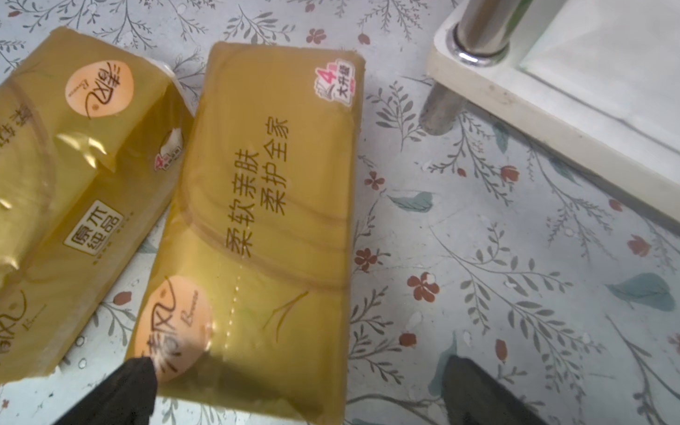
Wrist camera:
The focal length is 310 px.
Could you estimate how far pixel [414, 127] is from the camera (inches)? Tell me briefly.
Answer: The distance between the lens and pixel [414, 127] is 9.1in.
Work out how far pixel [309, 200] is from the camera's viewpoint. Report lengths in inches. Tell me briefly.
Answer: Measured from the camera, pixel [309, 200] is 5.1in away.
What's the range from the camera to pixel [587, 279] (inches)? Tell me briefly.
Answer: The depth of pixel [587, 279] is 8.1in.
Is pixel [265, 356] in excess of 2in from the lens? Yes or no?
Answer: Yes.
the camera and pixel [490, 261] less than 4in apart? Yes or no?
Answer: No.
